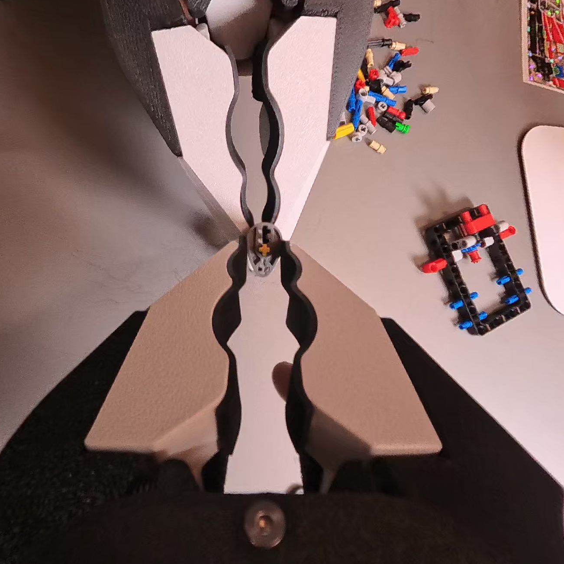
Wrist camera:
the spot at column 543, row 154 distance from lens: 0.310 m
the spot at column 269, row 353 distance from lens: 0.226 m
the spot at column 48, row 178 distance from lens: 0.206 m
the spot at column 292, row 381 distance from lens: 0.078 m
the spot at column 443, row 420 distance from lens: 0.070 m
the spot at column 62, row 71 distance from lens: 0.217 m
